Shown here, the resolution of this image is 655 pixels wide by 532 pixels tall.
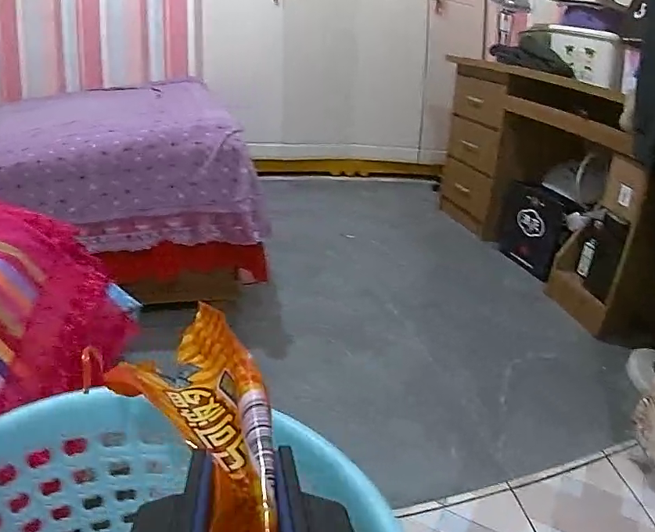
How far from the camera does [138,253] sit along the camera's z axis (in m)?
1.08

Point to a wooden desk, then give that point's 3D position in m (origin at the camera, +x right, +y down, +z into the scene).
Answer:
(527,135), at (0.819, -0.538, 1.788)

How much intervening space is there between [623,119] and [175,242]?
121.8 centimetres

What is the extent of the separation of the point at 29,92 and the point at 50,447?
300.5cm

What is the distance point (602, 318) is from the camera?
52.32 inches

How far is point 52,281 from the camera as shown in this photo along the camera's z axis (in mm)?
444

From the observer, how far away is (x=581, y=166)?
1.52 meters

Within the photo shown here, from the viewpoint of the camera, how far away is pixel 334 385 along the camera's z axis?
1.05 m

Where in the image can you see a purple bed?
(50, 151)

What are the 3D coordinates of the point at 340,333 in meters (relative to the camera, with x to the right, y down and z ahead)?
(0.033, 0.172, 1.232)

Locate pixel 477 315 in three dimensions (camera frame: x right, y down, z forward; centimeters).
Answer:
(45.4, 13.6, 139.8)

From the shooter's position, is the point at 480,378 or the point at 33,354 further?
the point at 480,378

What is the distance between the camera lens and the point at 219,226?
3.551ft

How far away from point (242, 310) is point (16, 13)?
8.207 ft

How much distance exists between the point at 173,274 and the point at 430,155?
1991 millimetres

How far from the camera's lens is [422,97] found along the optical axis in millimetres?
2568

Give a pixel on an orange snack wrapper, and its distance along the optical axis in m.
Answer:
[214,417], 0.124 m

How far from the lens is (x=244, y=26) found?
2158 mm

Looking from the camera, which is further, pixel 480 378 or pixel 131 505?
pixel 480 378

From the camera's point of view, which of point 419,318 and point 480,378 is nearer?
point 480,378
